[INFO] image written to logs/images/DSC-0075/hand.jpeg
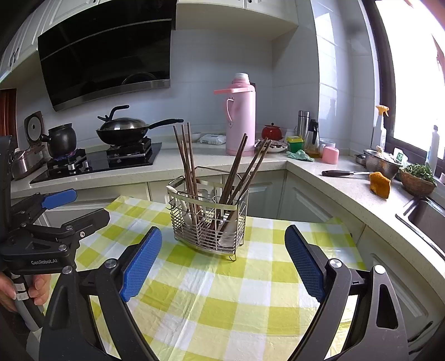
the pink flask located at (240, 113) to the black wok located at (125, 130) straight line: 52.4 centimeters
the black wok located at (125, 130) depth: 66.8 centimeters
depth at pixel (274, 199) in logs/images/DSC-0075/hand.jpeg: 80.6 centimeters
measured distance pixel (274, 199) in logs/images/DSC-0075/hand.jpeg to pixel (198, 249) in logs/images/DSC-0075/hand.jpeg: 53.2 centimeters
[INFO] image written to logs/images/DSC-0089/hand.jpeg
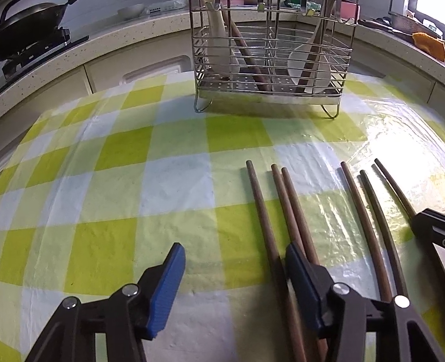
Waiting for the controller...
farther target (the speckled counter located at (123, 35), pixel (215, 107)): the speckled counter located at (123, 35)
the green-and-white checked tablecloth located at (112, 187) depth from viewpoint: 17.1 centimeters
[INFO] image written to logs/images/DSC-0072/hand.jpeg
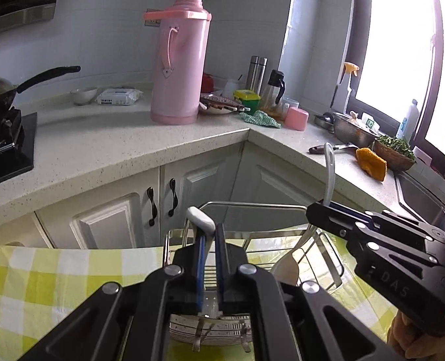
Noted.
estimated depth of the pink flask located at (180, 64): 41.9 centimeters
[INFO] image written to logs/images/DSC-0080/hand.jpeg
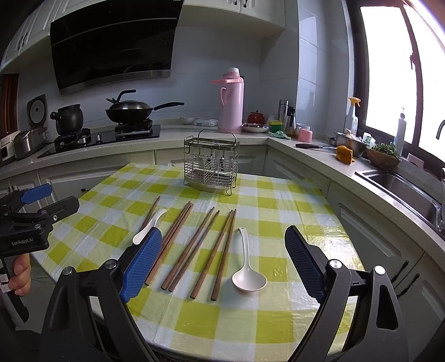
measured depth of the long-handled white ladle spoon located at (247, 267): 27.6 centimeters
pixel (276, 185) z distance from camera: 59.4 centimeters
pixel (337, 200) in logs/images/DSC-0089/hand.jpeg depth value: 14.8 centimeters
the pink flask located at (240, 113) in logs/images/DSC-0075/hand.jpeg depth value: 67.5 centimeters
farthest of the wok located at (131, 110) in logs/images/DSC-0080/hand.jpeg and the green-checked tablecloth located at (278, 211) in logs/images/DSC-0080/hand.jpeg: the wok
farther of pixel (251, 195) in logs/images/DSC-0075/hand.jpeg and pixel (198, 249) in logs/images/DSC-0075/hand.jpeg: pixel (251, 195) in logs/images/DSC-0075/hand.jpeg
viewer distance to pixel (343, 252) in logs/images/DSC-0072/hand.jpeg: 36.8 centimeters
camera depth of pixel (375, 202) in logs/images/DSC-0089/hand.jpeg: 14.1 centimeters
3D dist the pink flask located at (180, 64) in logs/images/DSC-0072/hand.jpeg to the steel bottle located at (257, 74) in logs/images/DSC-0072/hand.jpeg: 38.3 centimeters
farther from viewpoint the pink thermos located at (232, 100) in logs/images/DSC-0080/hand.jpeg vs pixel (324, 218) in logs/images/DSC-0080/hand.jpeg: the pink thermos located at (232, 100) in logs/images/DSC-0080/hand.jpeg
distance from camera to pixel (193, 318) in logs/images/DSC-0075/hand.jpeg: 21.8 centimeters
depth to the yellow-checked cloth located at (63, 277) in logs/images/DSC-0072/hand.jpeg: 20.9 centimeters
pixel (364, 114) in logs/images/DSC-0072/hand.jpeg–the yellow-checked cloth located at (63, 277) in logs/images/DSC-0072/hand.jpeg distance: 119.8 centimeters
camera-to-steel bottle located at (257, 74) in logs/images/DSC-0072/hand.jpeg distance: 69.3 centimeters
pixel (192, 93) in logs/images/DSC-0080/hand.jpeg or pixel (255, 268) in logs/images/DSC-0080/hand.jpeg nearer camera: pixel (255, 268) in logs/images/DSC-0080/hand.jpeg
